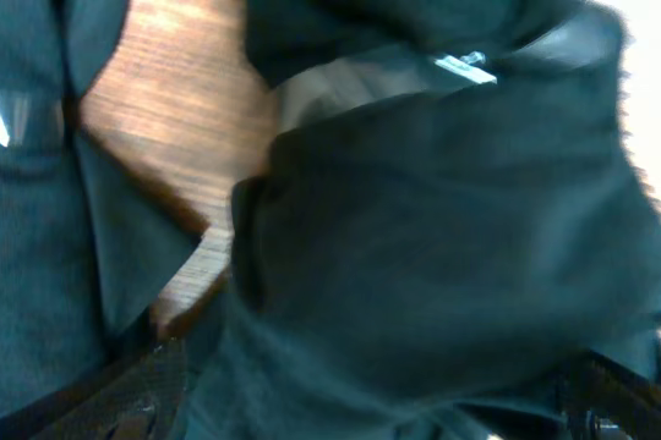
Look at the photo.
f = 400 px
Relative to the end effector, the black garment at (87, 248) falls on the left.
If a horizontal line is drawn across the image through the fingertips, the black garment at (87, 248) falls above it.
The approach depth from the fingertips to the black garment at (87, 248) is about 3.0 cm.
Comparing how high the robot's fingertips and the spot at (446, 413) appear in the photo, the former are higher.
